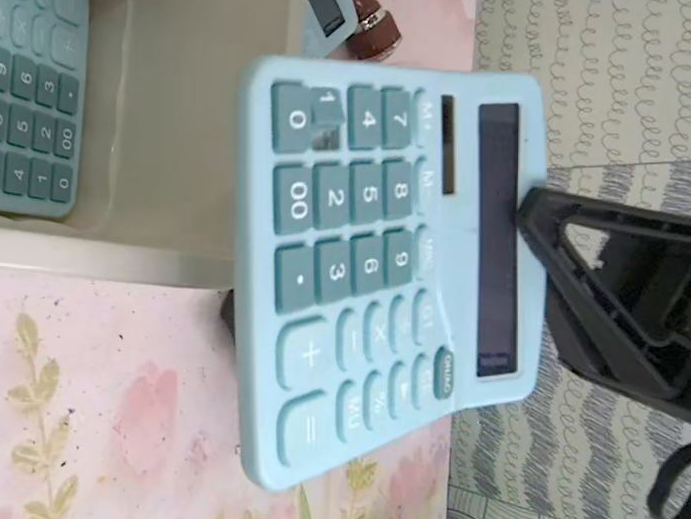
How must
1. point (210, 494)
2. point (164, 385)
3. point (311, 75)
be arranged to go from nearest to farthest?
point (311, 75), point (164, 385), point (210, 494)

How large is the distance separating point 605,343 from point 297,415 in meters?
0.14

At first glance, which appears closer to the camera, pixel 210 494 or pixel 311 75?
pixel 311 75

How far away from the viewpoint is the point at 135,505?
41.7cm

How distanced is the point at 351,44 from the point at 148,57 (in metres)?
0.29

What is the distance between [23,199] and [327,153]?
0.556ft

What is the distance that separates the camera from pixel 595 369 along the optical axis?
1.053 ft

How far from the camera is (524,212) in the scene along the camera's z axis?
11.53 inches

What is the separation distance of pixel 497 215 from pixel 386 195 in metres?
0.07

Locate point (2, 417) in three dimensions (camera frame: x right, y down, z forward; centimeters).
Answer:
(-18.3, 8.1, 32.9)

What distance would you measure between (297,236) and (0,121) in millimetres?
166

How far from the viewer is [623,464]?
809 mm

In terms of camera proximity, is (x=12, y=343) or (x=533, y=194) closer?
(x=533, y=194)

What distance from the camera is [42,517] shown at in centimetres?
35.4

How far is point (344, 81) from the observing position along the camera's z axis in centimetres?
21.2

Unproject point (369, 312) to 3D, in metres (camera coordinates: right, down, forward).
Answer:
(0.005, 0.015, 0.223)

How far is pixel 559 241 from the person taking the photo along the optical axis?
29.3 cm

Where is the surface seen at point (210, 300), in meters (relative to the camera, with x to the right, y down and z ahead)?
(-0.096, 0.027, 0.471)

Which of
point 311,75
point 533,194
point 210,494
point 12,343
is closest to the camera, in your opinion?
point 311,75

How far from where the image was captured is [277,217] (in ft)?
0.63

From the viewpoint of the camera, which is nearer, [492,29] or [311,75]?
[311,75]

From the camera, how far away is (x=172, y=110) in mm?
323
